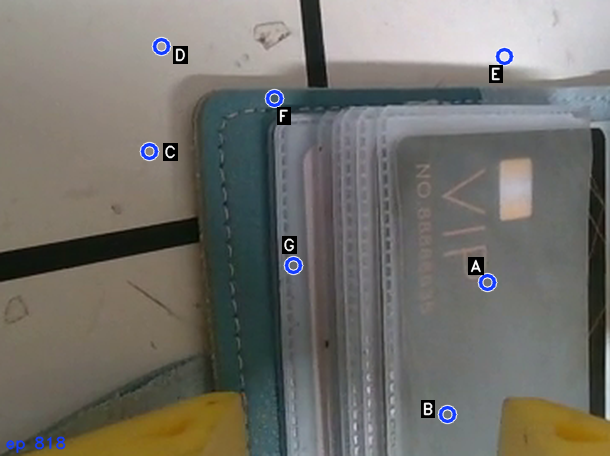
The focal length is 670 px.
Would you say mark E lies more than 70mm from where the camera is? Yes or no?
yes

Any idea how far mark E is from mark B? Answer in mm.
74

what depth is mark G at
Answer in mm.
105

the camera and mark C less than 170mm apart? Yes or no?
yes

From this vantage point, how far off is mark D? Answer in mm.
101

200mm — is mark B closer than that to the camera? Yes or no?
yes

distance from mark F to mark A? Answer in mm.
49

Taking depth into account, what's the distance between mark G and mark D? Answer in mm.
39

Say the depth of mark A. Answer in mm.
117

